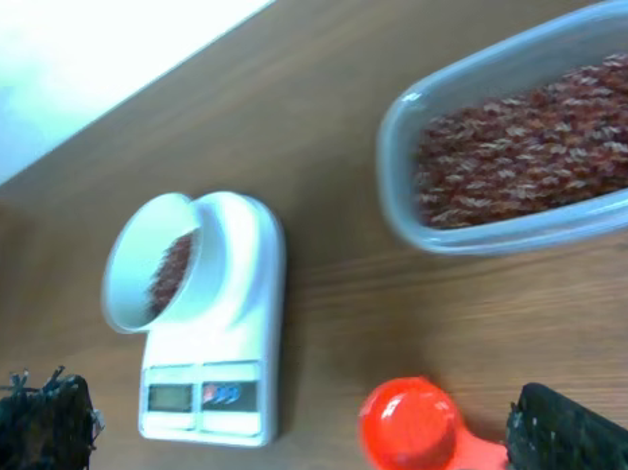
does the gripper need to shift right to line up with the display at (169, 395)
no
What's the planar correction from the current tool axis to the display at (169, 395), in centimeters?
left 13 cm / down 22 cm
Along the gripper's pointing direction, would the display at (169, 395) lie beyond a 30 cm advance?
no
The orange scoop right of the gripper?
yes
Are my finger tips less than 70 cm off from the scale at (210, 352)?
yes
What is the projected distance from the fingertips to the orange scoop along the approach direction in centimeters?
11 cm
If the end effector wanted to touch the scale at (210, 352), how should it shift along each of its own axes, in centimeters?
left 8 cm / down 17 cm / forward 23 cm
